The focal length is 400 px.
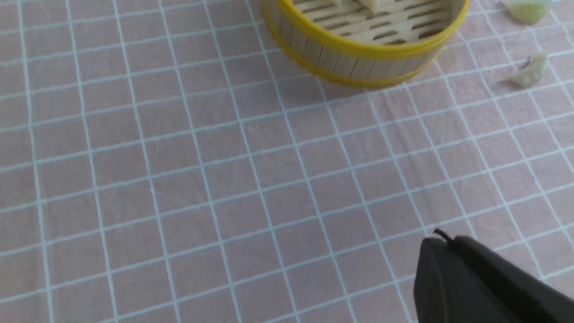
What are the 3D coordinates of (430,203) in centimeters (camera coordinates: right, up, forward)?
(14.3, -3.8, 41.0)

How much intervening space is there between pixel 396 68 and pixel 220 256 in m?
0.260

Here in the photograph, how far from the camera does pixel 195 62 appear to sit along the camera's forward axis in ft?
1.426

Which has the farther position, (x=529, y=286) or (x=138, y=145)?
(x=138, y=145)

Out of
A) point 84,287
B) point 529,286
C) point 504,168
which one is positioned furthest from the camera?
point 504,168

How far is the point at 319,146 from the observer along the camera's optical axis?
417 mm

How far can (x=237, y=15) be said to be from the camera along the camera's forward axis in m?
0.463

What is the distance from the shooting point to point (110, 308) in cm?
33.9

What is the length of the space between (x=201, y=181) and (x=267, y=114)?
0.098 m

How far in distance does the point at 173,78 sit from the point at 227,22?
9.4 centimetres

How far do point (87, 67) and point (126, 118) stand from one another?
0.072 metres

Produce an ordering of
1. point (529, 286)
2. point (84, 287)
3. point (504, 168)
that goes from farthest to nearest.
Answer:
point (504, 168) → point (84, 287) → point (529, 286)

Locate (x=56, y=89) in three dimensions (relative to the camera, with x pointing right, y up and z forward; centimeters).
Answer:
(-23.1, 7.6, 40.4)

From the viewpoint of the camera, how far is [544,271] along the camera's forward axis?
1.310ft

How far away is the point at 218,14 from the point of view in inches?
18.14

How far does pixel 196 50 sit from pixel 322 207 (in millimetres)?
217

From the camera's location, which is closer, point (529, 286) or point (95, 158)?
point (529, 286)

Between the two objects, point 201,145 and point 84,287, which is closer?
point 84,287

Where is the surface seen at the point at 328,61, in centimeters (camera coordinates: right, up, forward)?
(4.0, 10.9, 42.1)

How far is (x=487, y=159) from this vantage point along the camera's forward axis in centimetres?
43.7

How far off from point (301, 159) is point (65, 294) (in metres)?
0.239

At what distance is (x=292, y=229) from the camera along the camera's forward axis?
1.254ft

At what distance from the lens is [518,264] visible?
39.8 centimetres
